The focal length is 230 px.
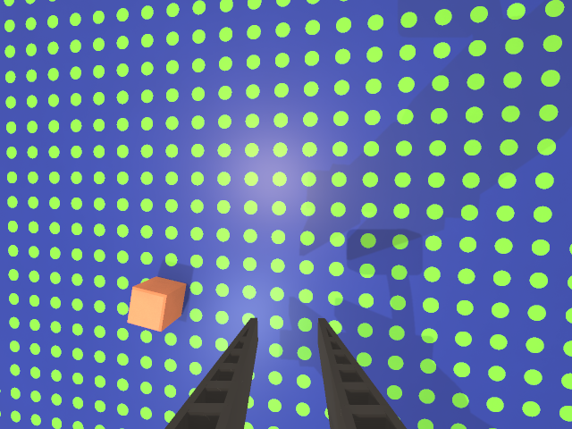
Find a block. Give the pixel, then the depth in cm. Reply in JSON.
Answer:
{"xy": [156, 303], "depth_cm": 18.3}

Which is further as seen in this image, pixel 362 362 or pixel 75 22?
pixel 75 22

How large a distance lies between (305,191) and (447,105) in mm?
131

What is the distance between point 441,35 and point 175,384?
15.05 inches

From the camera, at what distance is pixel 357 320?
193 mm

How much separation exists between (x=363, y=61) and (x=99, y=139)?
25.3cm

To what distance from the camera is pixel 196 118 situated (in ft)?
0.678

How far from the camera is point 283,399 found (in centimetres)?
20.4

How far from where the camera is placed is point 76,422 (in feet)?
0.764

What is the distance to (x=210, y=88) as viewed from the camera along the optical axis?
204mm

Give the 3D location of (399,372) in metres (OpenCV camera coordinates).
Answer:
(0.095, 0.132, 0.190)

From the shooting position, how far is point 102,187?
0.221 meters

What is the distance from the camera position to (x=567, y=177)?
0.170 m

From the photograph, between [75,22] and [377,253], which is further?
[75,22]

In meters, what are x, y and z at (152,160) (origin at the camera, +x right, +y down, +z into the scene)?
(-0.126, -0.051, 0.214)

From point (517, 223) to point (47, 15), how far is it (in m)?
0.464

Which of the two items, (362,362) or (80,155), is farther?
(80,155)

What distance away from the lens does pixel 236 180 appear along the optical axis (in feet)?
0.668
